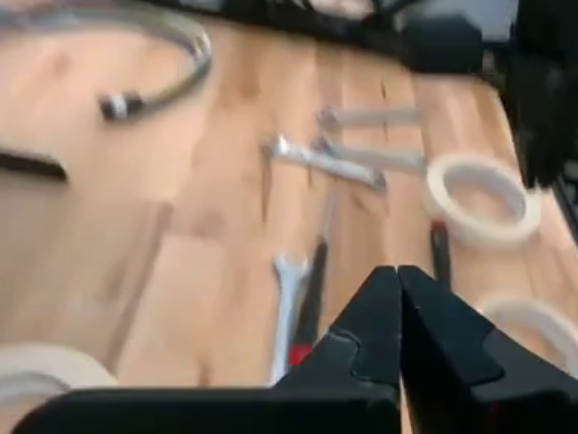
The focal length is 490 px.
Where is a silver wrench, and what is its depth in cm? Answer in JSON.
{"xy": [282, 149], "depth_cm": 46.4}
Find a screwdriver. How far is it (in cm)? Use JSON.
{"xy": [310, 314], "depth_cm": 34.1}
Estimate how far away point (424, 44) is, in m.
0.27
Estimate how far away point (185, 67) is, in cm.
52.6
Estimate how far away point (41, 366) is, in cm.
25.9
